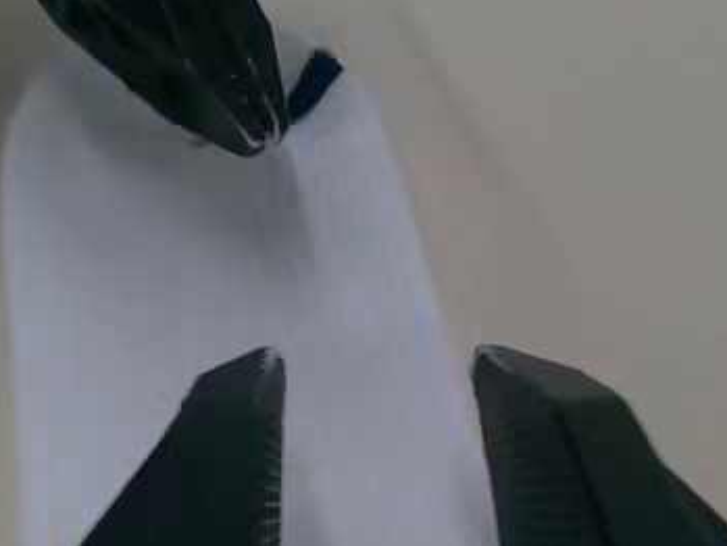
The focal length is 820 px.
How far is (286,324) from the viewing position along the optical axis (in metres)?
0.165

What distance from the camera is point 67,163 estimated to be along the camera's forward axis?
0.182m

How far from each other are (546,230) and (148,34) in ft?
0.339

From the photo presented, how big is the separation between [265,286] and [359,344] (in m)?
0.023

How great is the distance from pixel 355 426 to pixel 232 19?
0.076 m

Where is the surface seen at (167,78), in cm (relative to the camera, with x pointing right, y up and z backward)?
(-3.4, 3.3, -13.9)

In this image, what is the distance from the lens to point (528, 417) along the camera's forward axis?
0.083 metres

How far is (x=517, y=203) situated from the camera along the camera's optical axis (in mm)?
197

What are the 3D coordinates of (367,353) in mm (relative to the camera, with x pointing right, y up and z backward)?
(1, -16, -164)

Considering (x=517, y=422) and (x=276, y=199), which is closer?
(x=517, y=422)

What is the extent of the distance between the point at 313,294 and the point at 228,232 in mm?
24

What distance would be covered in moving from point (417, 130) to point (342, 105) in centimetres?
2.0

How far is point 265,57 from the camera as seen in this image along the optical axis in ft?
0.453

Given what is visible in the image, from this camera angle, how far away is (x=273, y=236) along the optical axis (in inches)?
7.05

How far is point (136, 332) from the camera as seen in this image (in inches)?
6.26

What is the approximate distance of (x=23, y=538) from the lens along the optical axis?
13.2cm

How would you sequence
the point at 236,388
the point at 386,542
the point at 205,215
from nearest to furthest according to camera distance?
the point at 236,388
the point at 386,542
the point at 205,215

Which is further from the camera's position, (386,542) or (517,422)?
(386,542)

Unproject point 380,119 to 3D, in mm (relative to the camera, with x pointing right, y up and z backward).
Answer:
(4, 39, -208)

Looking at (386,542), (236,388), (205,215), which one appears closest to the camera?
(236,388)

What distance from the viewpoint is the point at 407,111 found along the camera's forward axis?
8.35 inches

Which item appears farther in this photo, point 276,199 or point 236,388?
point 276,199
